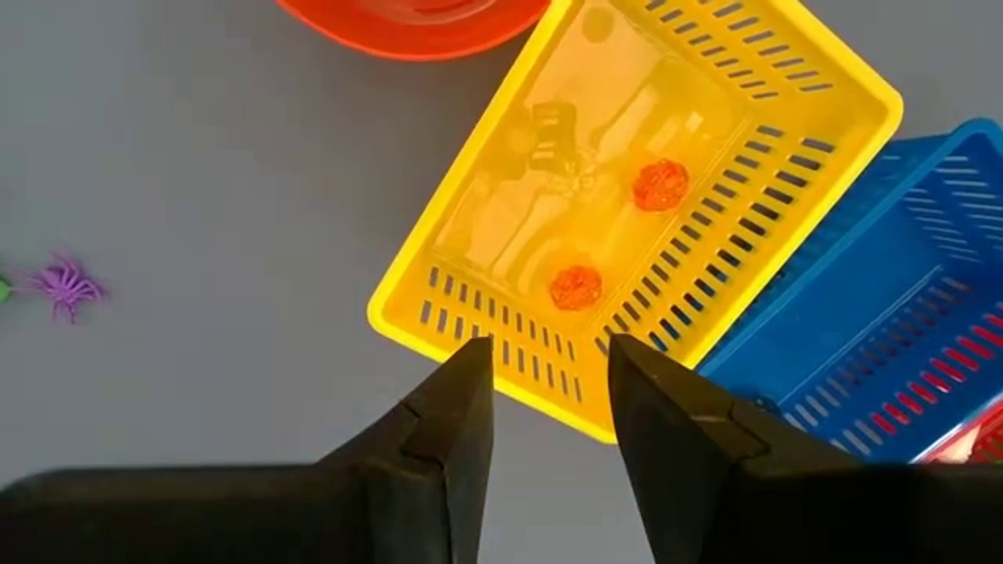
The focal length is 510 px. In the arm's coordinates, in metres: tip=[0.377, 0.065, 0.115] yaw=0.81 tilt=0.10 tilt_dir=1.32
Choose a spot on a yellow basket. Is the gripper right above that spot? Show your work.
Yellow basket: pixel (517, 187)
Spot straight below the gripper: (500, 243)
Offset right in the picture: about 0.007 m
Offset up in the picture: about 0.025 m
Picture right, in the arm's axes = (cos(yaw), sin(yaw)) = (cos(0.81), sin(0.81)) = (0.689, 0.724)
Picture up, in the arm's axes = (-sin(yaw), cos(yaw)) = (-0.724, 0.689)
Move = offset right * picture right + offset up * picture up = 0.007 * (0.689, 0.724) + 0.025 * (-0.724, 0.689) = (-0.013, 0.022) m
Target = tip + move = (0.377, 0.065) + (-0.013, 0.022) = (0.364, 0.087) m
Length of the move = sqrt((-0.013)^2 + 0.022^2) = 0.026 m
Lined up (within 0.02 m)? 0.026 >= 0.02, so no
